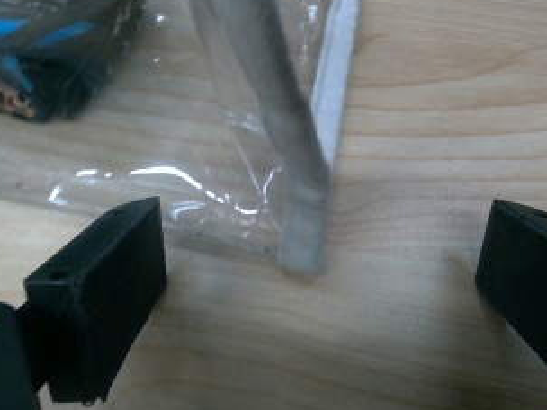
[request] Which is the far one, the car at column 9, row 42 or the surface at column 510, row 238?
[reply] The car at column 9, row 42 is further away.
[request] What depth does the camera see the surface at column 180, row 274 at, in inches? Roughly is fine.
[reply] 4 inches.
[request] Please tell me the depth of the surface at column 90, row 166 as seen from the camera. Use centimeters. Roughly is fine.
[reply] Around 12 centimeters.
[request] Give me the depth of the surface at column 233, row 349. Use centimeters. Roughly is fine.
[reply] About 9 centimeters from the camera.
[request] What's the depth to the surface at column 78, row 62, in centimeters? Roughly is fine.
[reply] 12 centimeters, roughly.
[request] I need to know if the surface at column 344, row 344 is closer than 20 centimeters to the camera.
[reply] Yes
